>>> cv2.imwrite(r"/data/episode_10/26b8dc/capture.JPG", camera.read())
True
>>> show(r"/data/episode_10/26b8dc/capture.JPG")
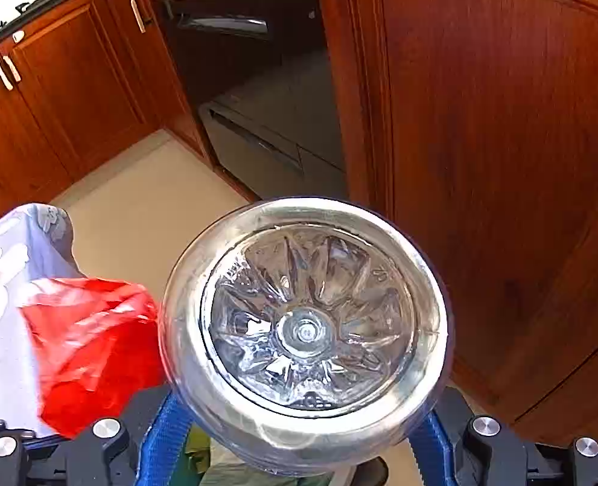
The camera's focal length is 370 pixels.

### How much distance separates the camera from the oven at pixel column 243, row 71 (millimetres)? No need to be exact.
About 544 millimeters.

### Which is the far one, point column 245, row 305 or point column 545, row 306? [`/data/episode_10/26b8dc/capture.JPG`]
Point column 545, row 306.

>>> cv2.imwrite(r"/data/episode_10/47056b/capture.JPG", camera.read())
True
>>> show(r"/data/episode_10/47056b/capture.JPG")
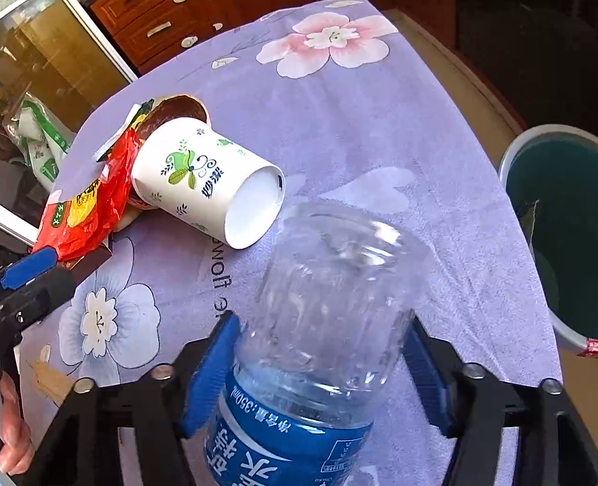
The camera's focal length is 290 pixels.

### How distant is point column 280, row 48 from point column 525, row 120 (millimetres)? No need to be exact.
About 673 millimeters.

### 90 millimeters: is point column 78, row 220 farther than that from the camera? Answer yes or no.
Yes.

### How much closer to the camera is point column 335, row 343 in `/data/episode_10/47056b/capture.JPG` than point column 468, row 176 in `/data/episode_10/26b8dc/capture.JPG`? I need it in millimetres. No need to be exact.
220 millimeters.

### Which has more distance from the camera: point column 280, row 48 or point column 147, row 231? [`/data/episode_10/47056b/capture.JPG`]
Point column 280, row 48.

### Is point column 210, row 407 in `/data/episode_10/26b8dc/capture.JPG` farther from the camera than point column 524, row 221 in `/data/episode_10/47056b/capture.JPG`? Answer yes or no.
No.

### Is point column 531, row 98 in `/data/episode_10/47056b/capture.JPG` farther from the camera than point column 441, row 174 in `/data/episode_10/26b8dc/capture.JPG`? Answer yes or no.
Yes.

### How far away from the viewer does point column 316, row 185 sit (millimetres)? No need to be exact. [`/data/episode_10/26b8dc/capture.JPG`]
About 584 millimeters.

